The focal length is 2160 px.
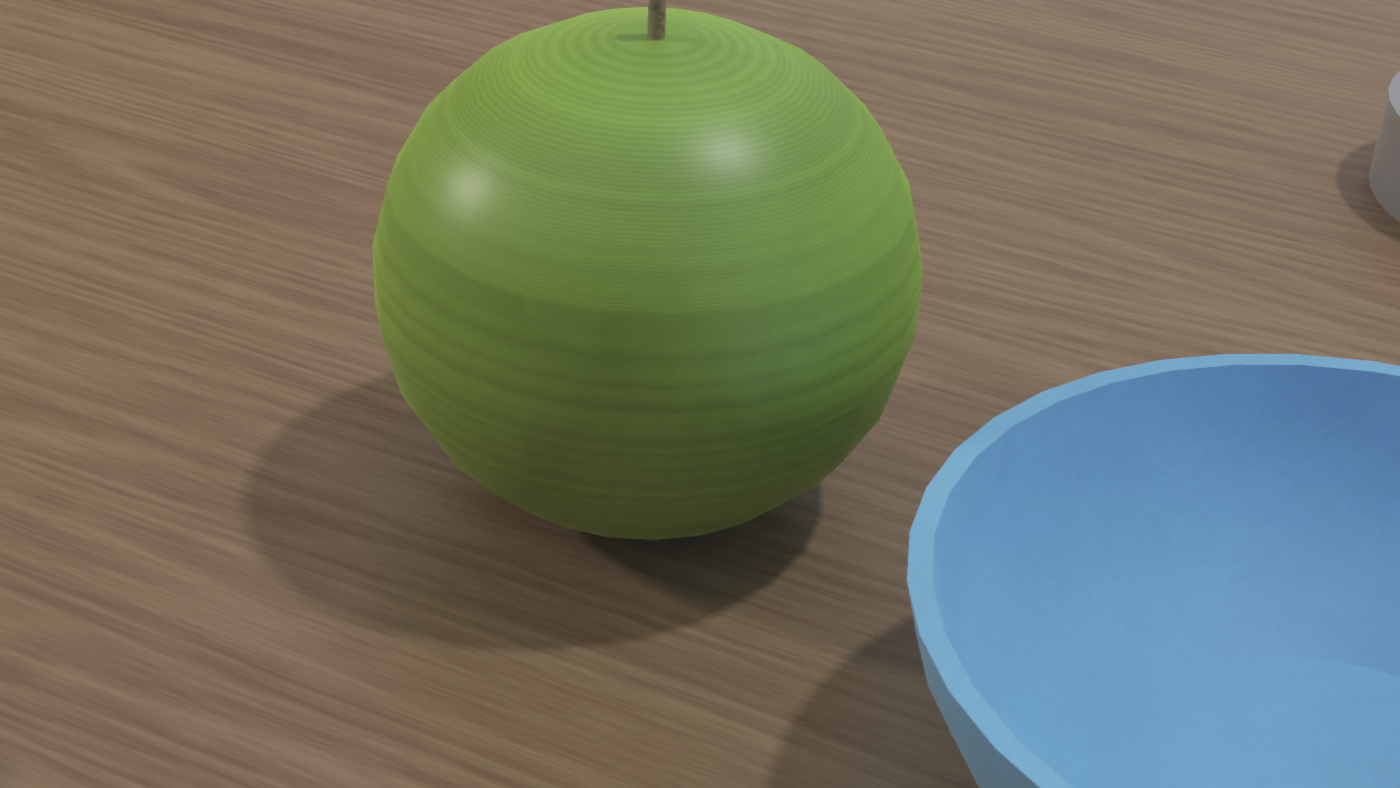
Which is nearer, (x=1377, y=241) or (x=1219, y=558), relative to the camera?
(x=1219, y=558)

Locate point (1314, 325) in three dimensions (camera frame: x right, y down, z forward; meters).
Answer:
(0.111, -0.012, 0.389)

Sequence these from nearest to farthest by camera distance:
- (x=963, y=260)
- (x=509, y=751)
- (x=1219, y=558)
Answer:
1. (x=509, y=751)
2. (x=1219, y=558)
3. (x=963, y=260)

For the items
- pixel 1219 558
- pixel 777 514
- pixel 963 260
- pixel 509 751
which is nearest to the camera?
pixel 509 751

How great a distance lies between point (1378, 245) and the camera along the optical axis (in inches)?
16.41

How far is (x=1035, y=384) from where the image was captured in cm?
36.7

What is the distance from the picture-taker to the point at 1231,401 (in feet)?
0.998

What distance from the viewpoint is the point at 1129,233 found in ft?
1.368

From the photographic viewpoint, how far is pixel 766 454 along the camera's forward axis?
293 mm

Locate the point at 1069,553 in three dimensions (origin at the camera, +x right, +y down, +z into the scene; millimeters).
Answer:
(50, 22, 295)

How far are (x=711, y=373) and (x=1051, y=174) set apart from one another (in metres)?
0.176

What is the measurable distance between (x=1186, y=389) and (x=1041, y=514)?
0.029m

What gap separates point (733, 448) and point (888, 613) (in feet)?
0.130

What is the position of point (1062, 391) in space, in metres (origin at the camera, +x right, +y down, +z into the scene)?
(0.049, 0.000, 0.294)

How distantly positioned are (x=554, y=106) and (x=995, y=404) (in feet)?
0.355

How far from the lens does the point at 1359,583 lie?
0.303 meters

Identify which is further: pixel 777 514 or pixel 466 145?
pixel 777 514

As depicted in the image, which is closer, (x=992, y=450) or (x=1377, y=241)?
(x=992, y=450)

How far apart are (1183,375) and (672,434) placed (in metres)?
0.073

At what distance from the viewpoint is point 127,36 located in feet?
1.570

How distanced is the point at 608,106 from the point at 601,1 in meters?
0.229

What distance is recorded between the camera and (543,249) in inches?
11.03

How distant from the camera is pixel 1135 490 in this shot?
0.302m
